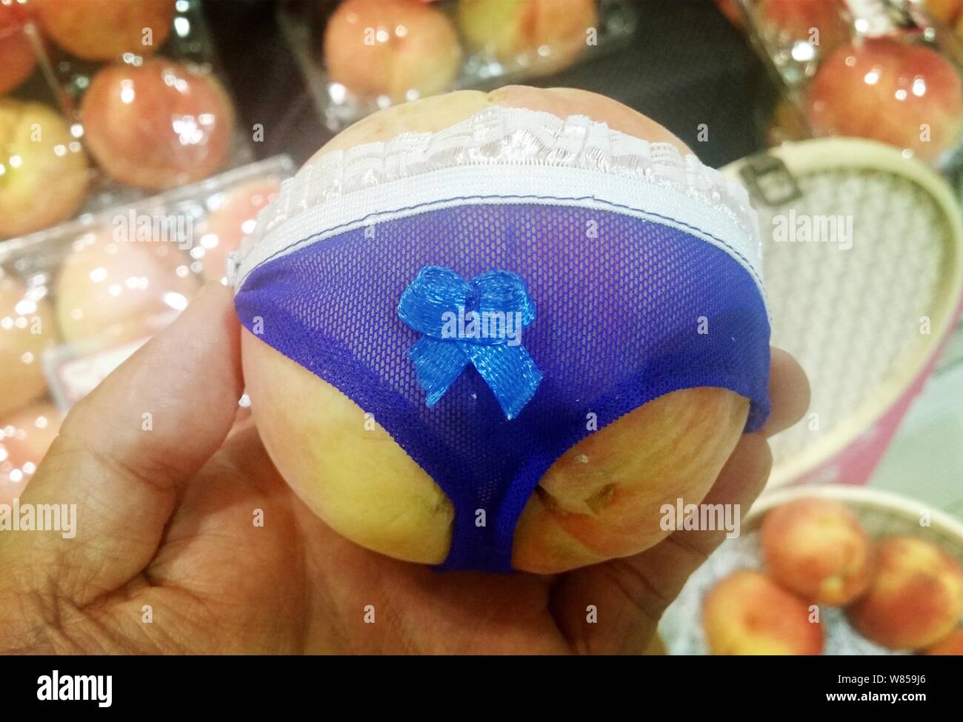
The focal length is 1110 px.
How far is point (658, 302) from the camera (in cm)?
18.2
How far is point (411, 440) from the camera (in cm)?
18.2
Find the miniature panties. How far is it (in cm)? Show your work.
Position in the image: (509, 295)
Edges: (235, 299), (763, 295)
Size in the image = sqrt((763 - 235)^2 + (299 - 295)^2) = 528 px
True size: about 8.7 cm
Distance = focal length * true size / size in the image = 1110 * 8.7 / 528 = 18.3 cm
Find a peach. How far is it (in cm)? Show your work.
Position in the image: (569, 491)
Edges: (241, 341), (708, 487)
Size in the image = sqrt((708 - 241)^2 + (487 - 341)^2) = 489 px
True size: about 8.5 cm
Distance = focal length * true size / size in the image = 1110 * 8.5 / 489 = 19.3 cm
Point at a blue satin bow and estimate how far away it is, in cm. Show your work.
Position in the image: (471, 333)
Edges: (415, 278), (532, 395)
Size in the image = sqrt((532 - 415)^2 + (395 - 278)^2) = 165 px
True size: about 2.6 cm
Distance = focal length * true size / size in the image = 1110 * 2.6 / 165 = 17.5 cm
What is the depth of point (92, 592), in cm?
21.9
